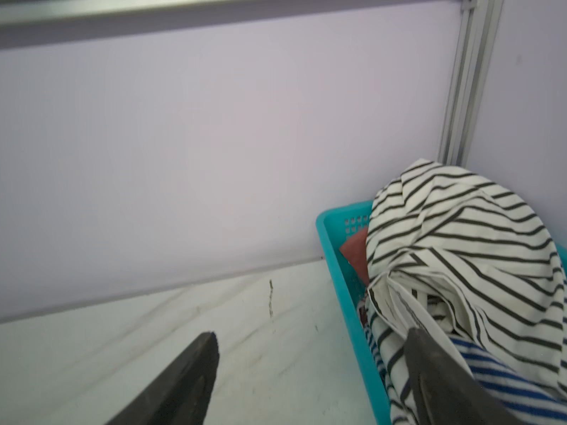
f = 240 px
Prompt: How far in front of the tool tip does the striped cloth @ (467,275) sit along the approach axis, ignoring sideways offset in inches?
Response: 6in

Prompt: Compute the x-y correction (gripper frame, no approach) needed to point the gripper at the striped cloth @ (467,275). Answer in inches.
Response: right 7in, then down 4in

